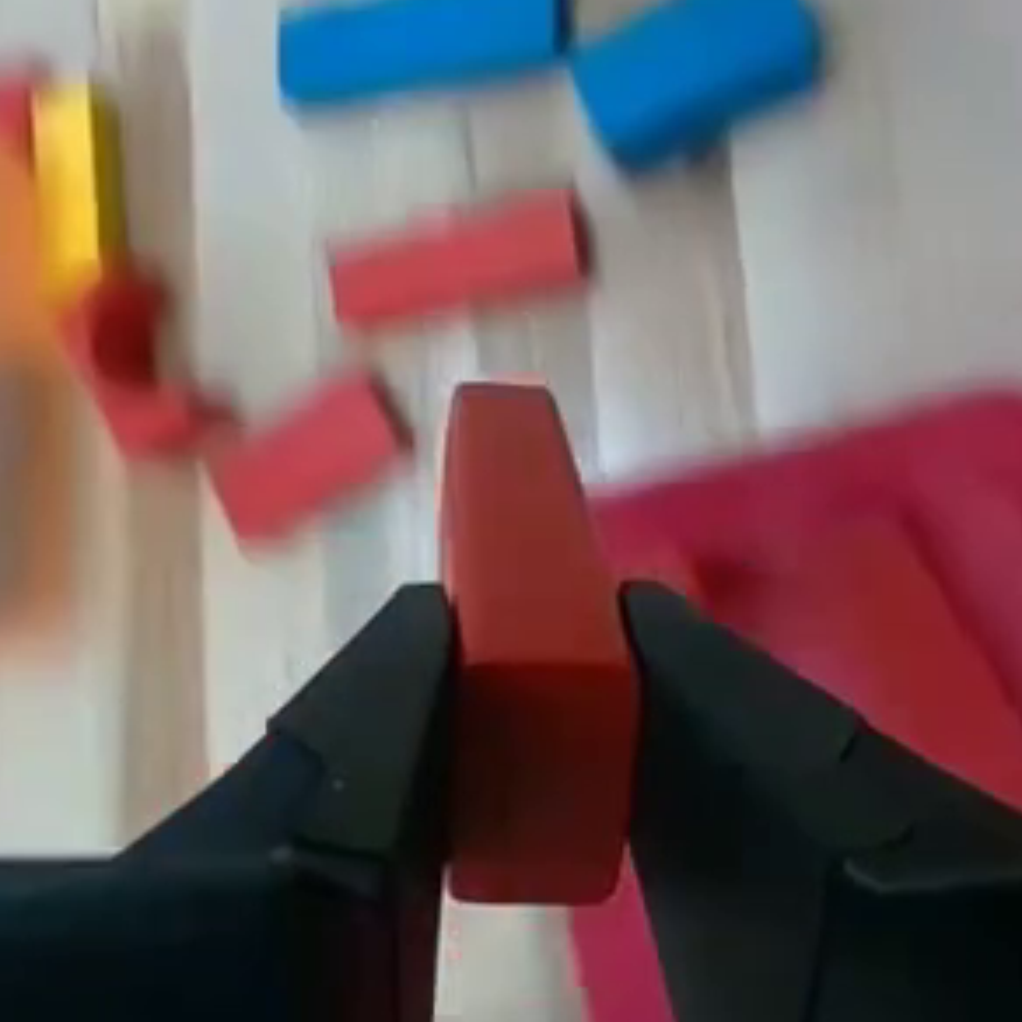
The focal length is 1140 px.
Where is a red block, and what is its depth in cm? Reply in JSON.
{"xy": [519, 561], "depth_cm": 11.2}
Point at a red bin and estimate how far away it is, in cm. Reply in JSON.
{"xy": [932, 635], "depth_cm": 26.8}
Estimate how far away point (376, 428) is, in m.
0.331
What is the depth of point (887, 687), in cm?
27.0
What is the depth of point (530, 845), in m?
0.098
